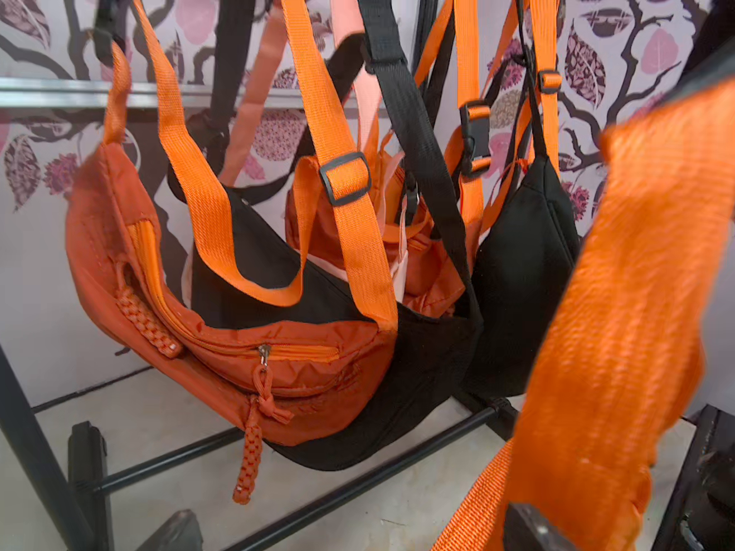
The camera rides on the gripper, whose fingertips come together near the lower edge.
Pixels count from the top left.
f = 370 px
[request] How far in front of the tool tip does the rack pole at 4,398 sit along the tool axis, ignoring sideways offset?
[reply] 14.1 centimeters
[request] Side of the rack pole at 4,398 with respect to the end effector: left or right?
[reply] left
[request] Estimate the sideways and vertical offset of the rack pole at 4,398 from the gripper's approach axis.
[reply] 23.1 centimeters left, then 6.9 centimeters down
